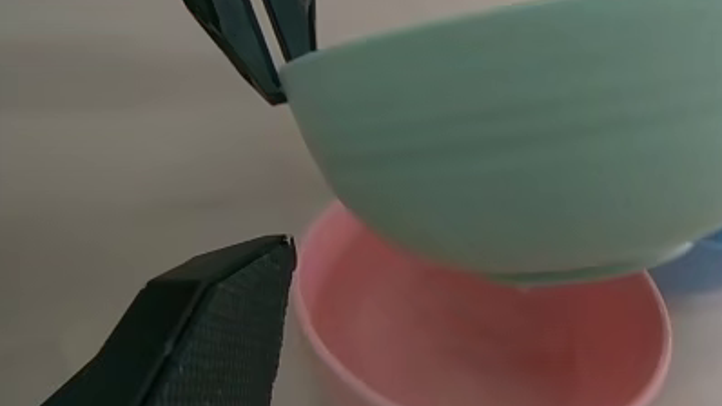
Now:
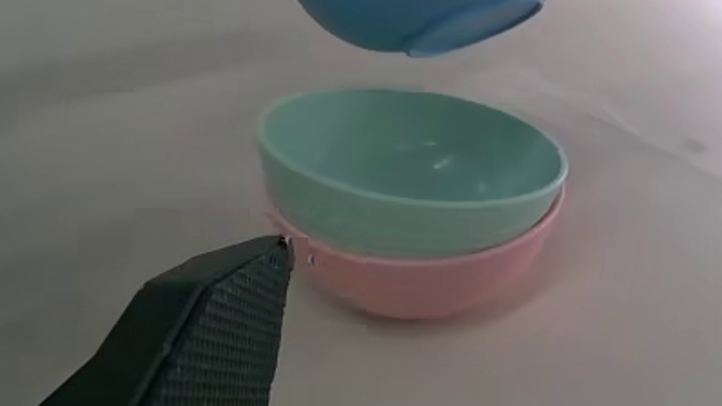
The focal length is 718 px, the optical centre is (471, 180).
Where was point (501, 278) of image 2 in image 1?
out of view
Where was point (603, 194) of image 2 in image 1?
[694, 327]
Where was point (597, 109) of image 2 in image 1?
hidden
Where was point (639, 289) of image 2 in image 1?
out of view
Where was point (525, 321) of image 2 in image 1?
out of view
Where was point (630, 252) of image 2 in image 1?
out of view
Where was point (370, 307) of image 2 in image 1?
out of view
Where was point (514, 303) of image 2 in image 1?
out of view
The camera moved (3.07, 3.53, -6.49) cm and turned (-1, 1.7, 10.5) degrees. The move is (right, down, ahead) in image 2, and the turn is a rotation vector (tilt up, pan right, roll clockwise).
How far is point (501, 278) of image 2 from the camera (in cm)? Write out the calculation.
Match in image 1: out of view, so can't triangulate
Depth ~ 29.2 cm
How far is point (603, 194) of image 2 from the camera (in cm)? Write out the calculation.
Match in image 1: (694, 327)
Lens distortion: small
Without the rotation = (694, 327) rotated by (1, -1.7, -10.5) degrees = (692, 272)
Parallax in x = 692 - 603 = 89 px
Pixels from centre = 692 - 471 = 221 px
Depth = (focal length * move right - pixels from centre * move ahead) / parallax = (718 * 3.07 - 221 * (-6.49)) / 89 = (2204.26 - (-1434.29)) / 89 = 3638.55 / 89 = 40.9 cm
